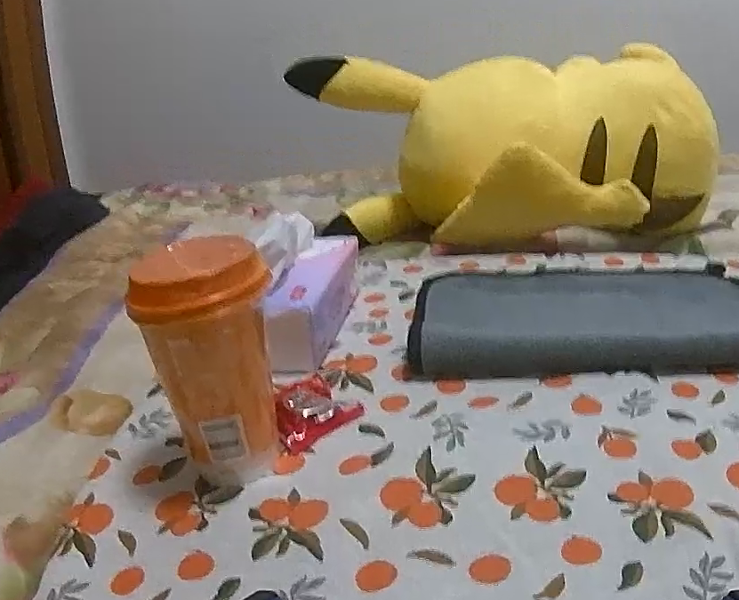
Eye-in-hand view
Query: Farther one, the spot at pixel (490, 266) or the spot at pixel (165, 59)? Answer in a sentence.
Result: In terms of distance to the camera, between the spot at pixel (490, 266) and the spot at pixel (165, 59) the larger belongs to the spot at pixel (165, 59).
Query: Report the point-to-point distance between the spot at pixel (490, 266) and the spot at pixel (33, 28). Answer in a sentence.
Result: The segment joining the spot at pixel (490, 266) and the spot at pixel (33, 28) has a length of 69.1 in.
Query: Judging from the image, how far is the spot at pixel (698, 229) from the spot at pixel (53, 27)? Answer in a sentence.
Result: Taking depth into account, the spot at pixel (698, 229) and the spot at pixel (53, 27) are 75.5 in apart.
